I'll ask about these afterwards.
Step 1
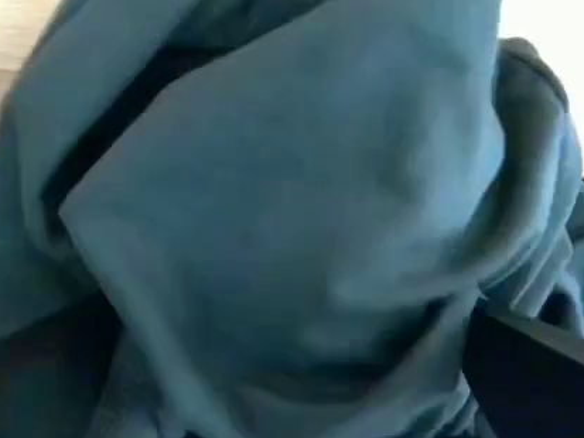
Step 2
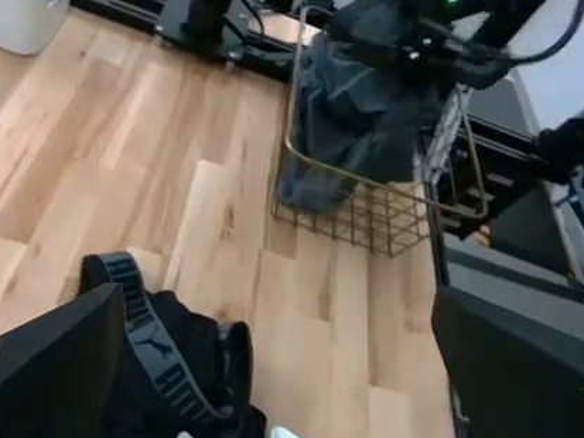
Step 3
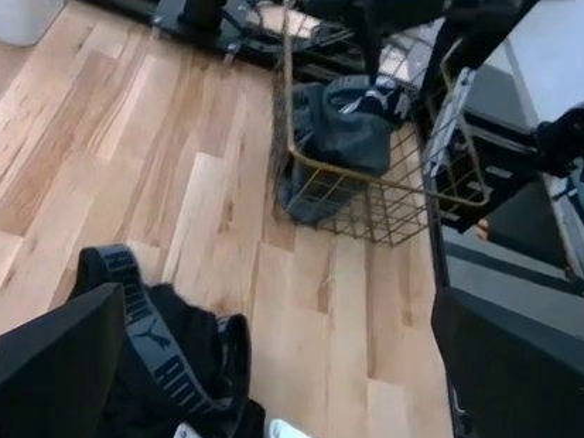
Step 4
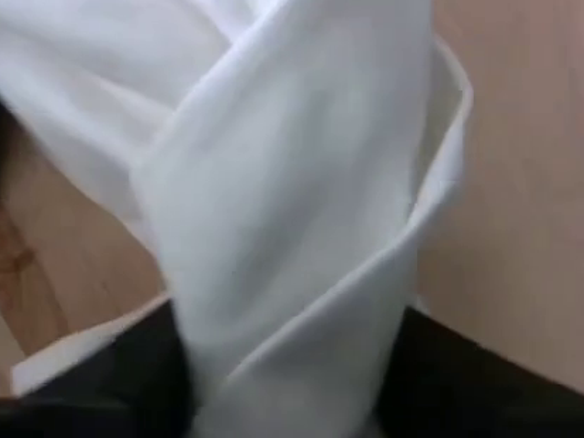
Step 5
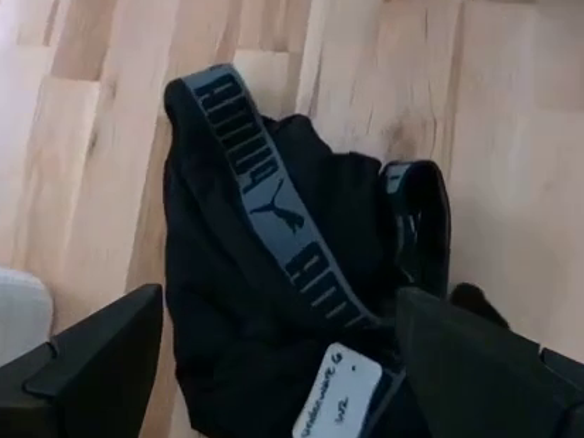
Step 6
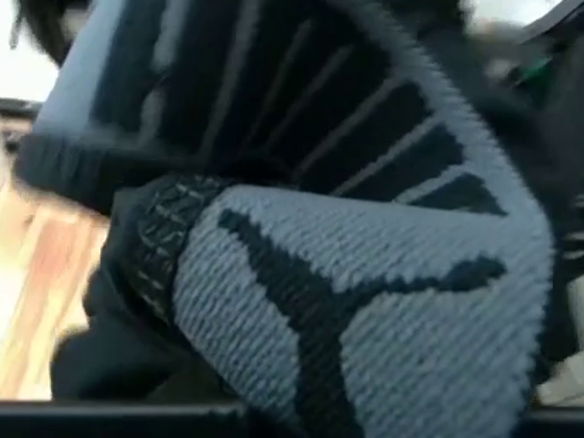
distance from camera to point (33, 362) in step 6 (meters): 0.374
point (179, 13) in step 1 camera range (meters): 0.097
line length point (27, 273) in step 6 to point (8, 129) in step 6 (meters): 0.198
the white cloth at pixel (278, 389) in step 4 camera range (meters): 0.077
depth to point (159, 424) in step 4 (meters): 0.067
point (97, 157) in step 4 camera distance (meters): 0.103
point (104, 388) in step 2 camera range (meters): 0.091
